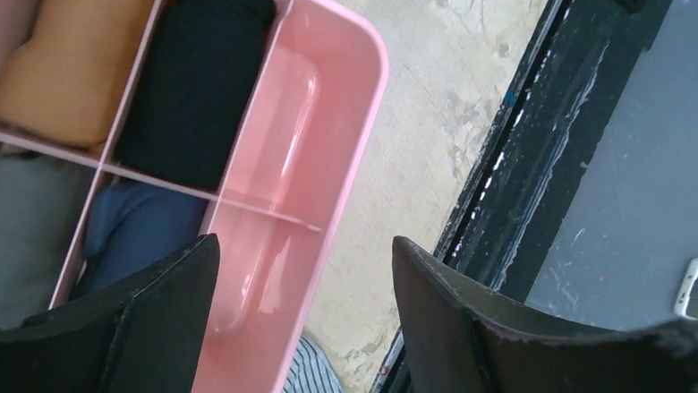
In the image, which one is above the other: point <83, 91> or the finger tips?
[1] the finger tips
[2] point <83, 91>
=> [2] point <83, 91>
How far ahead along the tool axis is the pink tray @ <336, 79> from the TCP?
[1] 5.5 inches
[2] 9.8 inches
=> [1] 5.5 inches
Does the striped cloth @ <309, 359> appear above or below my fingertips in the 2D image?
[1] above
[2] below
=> [2] below
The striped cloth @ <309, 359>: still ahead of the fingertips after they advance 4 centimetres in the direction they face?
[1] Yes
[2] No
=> [2] No
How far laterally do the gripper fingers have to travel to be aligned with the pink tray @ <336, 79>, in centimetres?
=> Right: 1.5 centimetres
